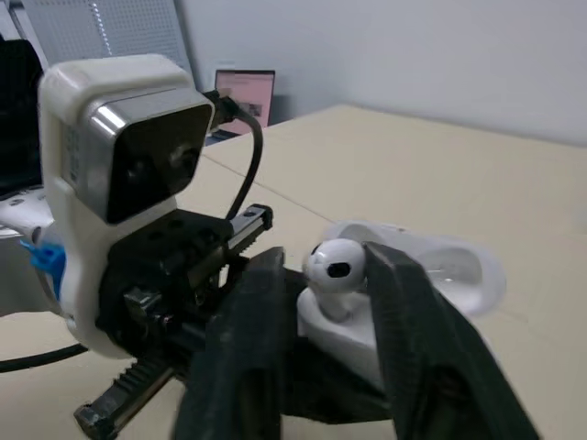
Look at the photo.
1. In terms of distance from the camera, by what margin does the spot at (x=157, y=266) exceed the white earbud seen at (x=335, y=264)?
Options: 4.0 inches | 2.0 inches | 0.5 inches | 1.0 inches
1.0 inches
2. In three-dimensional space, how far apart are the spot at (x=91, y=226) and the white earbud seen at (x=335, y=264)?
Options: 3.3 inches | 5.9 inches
3.3 inches
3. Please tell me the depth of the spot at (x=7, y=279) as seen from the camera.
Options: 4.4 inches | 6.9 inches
6.9 inches
